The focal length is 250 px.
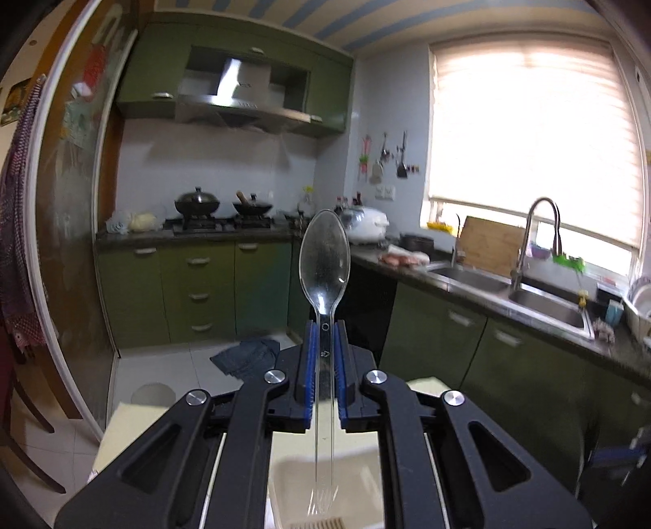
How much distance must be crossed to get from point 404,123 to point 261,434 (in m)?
1.859

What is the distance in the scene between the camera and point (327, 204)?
2074 mm

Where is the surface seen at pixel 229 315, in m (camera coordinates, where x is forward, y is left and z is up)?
(1.565, 0.623, -0.322)

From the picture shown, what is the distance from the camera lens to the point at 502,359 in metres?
0.600

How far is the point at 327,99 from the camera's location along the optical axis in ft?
5.449

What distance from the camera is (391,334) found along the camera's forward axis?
1.010m

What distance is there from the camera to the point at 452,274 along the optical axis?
104.1 centimetres

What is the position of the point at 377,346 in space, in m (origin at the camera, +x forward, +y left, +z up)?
(1.085, -0.246, -0.360)

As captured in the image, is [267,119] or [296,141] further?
[296,141]

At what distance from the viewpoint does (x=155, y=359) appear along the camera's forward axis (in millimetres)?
1289

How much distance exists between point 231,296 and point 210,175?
96.2cm

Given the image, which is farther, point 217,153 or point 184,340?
point 217,153

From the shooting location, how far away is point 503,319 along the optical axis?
0.606 m

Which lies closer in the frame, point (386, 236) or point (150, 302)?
point (150, 302)

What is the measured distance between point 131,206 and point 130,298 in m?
0.734

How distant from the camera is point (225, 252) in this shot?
1.431 m

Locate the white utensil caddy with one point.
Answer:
[358, 488]

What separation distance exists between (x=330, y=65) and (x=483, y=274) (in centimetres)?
192.0
